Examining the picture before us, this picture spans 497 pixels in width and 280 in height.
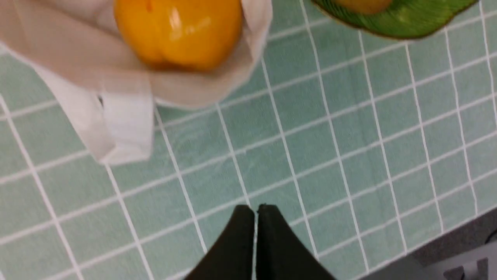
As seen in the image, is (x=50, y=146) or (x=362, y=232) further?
(x=362, y=232)

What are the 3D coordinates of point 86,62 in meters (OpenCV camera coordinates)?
(-0.096, -0.048, 0.207)

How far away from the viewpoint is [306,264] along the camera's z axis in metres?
0.079

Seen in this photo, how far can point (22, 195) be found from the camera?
0.248 m

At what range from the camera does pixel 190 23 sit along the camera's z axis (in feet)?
0.647

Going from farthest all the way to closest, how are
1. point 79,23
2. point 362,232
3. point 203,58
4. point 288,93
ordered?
point 362,232 > point 288,93 > point 79,23 > point 203,58

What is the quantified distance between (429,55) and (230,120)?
20.9 centimetres

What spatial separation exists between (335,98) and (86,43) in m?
0.203

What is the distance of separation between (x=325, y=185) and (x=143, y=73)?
196 mm

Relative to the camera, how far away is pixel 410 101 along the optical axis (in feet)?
1.118

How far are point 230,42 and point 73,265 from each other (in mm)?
200

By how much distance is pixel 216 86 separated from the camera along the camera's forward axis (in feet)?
0.653

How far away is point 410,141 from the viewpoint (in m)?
0.346

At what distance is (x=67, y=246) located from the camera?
26.0 centimetres

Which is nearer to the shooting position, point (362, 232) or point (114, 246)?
point (114, 246)

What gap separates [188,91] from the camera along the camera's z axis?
0.643 ft

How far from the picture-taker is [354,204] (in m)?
0.334

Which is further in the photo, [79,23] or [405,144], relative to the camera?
[405,144]

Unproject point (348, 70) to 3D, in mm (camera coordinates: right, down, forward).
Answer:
(89, -66, 316)

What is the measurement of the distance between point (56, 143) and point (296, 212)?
0.657ft

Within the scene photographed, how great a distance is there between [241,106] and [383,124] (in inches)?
5.58

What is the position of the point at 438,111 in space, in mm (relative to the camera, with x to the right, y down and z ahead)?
(188, -33, 352)

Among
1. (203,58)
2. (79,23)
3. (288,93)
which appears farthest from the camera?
(288,93)
